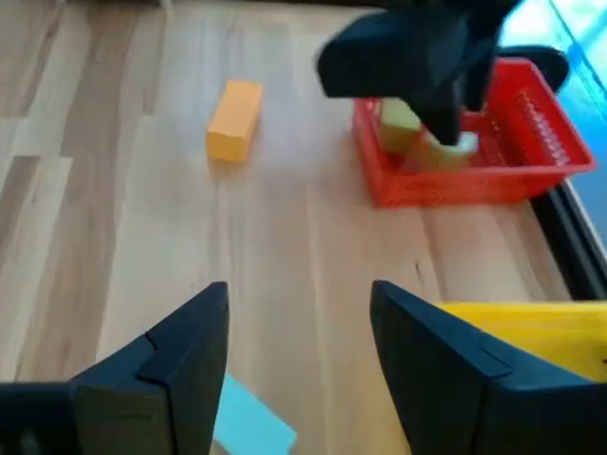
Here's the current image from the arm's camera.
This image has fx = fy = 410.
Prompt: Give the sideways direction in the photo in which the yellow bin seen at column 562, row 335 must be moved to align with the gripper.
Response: left

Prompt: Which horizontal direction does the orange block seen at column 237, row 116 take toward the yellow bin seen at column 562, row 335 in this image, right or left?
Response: right

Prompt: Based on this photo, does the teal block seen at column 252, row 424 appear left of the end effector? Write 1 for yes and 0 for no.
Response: 1

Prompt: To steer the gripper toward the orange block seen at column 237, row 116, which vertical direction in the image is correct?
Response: up

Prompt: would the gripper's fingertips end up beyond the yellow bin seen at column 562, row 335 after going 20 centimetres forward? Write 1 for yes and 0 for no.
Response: 1

